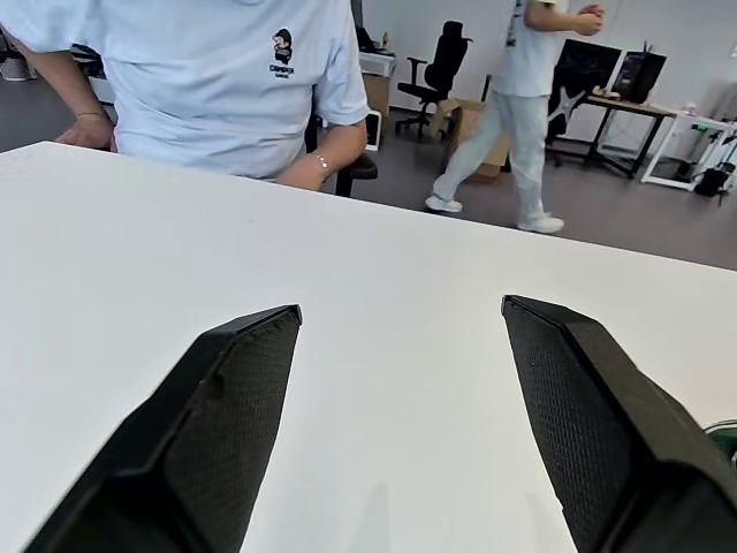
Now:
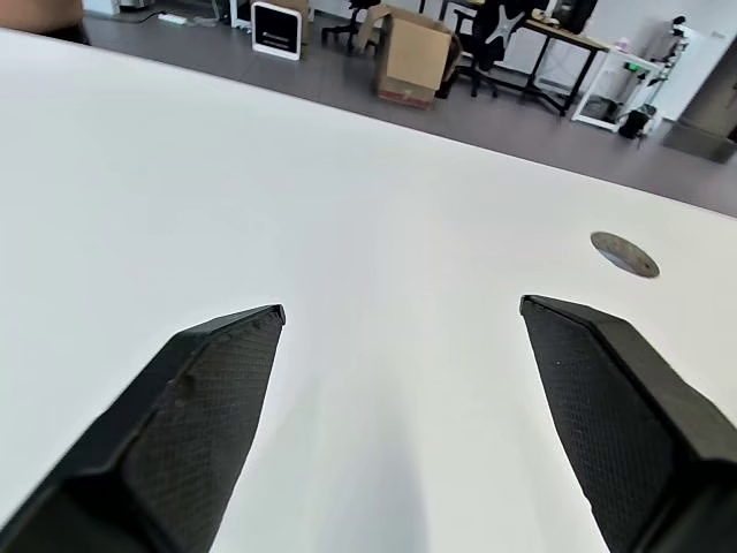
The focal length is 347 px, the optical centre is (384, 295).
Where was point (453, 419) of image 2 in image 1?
hidden
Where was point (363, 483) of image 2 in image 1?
out of view
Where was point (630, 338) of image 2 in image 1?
on the gripper
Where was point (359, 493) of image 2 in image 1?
out of view
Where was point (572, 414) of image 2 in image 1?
on the gripper
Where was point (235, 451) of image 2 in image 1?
on the gripper
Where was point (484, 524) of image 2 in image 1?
out of view
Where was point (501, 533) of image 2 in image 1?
out of view
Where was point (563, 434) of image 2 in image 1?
on the gripper
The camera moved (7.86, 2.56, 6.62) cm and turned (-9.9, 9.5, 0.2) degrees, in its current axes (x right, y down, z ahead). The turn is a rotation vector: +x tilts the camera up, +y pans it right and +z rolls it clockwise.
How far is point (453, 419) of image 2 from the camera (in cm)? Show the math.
Match in image 1: hidden, so can't triangulate
Depth by eye ≈ 16.1 cm
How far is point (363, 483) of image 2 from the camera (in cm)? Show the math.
Match in image 1: out of view, so can't triangulate
Depth by eye ≈ 13.3 cm
